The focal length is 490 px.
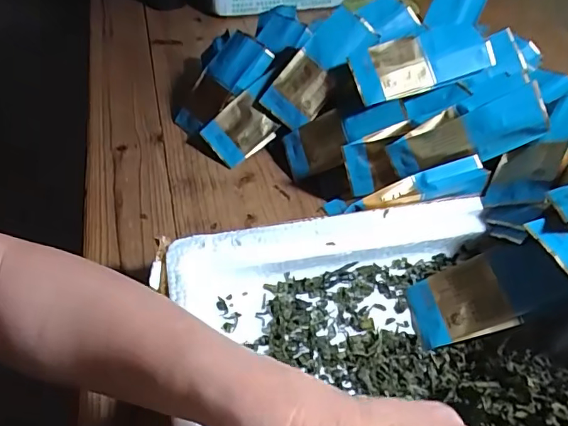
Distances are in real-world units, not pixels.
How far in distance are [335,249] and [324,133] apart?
0.532 ft

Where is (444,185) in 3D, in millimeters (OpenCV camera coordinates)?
(138, -23, 422)

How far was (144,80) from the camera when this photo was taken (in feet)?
2.13

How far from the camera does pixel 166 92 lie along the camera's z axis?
66.4cm

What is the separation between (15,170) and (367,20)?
1.45 metres

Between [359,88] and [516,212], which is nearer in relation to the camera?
[516,212]

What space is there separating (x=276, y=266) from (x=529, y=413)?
0.20 m

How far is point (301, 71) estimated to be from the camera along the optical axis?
0.51 metres

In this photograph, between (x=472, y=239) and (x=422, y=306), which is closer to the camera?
(x=422, y=306)

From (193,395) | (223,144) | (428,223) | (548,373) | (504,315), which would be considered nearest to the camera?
(193,395)

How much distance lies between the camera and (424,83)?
491mm

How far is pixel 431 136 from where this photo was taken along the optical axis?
43.2 centimetres

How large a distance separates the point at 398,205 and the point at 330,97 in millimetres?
153

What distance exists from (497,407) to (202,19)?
0.71 metres

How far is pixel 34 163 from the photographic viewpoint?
163.9 cm

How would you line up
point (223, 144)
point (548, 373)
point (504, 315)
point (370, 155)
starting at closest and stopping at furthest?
1. point (548, 373)
2. point (504, 315)
3. point (370, 155)
4. point (223, 144)

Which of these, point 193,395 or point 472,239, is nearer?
point 193,395

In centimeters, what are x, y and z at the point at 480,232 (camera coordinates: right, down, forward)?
(16.6, 1.6, 41.7)

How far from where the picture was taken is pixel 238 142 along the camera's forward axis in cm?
53.1

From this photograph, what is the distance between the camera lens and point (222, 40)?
60.6 centimetres

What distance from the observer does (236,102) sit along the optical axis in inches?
21.15

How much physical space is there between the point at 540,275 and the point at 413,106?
22.1cm

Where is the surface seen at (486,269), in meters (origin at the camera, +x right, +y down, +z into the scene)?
(0.147, 0.041, 0.357)
